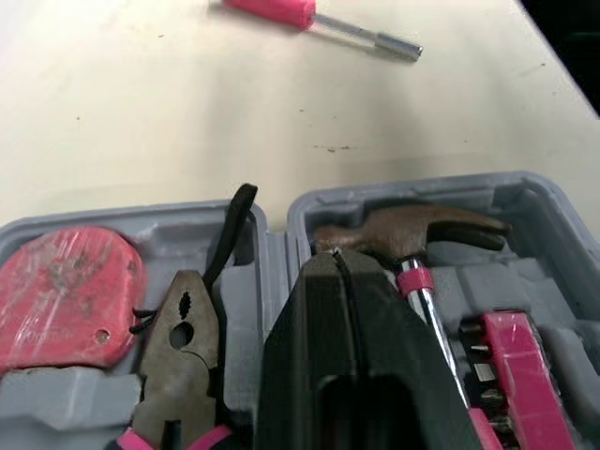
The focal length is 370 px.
* **the pink-handled hammer near 412,231 camera depth:** 0.145 meters
* **the pink tape measure near 62,295 depth (from camera):** 0.140 meters
* **camera depth of the spot at pixel 18,297:** 0.141 meters
* **the spot at pixel 226,57 distance from lens:** 0.252 meters
* **the spot at pixel 492,399 camera depth:** 0.115 meters
* **the spot at pixel 570,429 depth from viewpoint:** 0.108 meters
